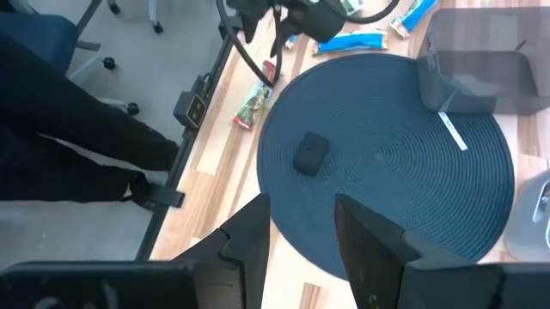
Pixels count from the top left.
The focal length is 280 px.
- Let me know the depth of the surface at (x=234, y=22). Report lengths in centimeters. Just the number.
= 55.0
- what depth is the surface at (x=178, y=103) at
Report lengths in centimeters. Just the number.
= 44.4
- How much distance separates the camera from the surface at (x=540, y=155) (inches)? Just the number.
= 16.0
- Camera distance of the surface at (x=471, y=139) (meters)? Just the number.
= 0.425
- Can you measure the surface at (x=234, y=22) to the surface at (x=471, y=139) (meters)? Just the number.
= 0.470
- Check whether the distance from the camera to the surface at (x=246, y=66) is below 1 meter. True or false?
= True.
